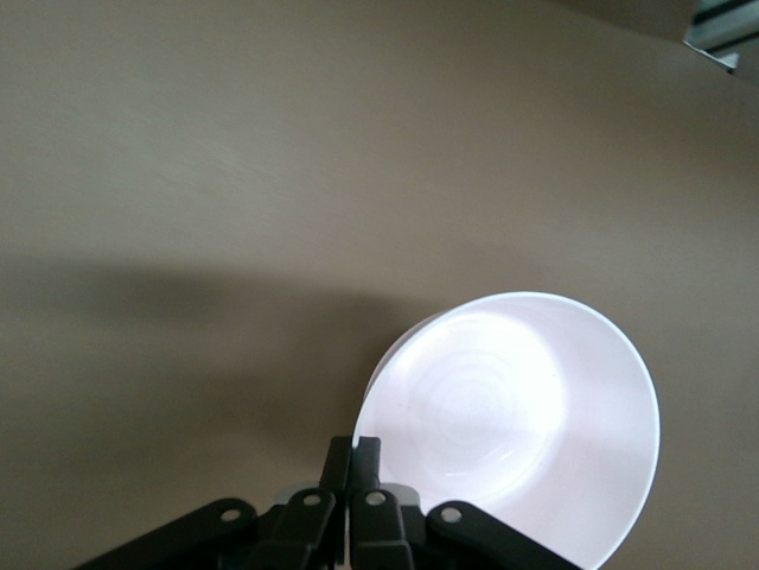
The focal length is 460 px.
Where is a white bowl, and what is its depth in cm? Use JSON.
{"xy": [512, 406], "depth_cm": 20.3}
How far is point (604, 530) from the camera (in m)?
0.169
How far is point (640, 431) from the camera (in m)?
0.171
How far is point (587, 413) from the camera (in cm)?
19.0
